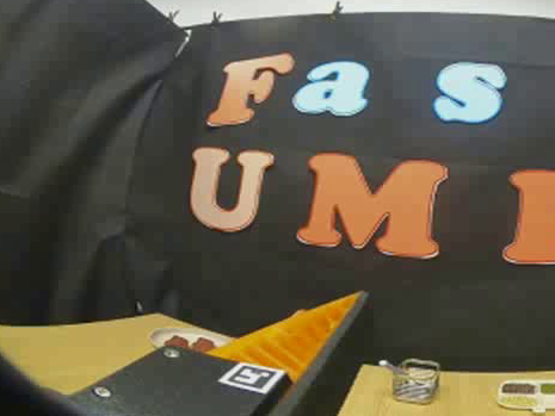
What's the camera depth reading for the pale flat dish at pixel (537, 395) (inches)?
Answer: 25.1in.
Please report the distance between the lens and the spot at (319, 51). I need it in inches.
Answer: 44.2in.
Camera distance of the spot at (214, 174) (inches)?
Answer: 47.0in.
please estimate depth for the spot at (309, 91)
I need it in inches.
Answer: 43.3in.
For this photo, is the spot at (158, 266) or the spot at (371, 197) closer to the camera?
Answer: The spot at (371, 197).
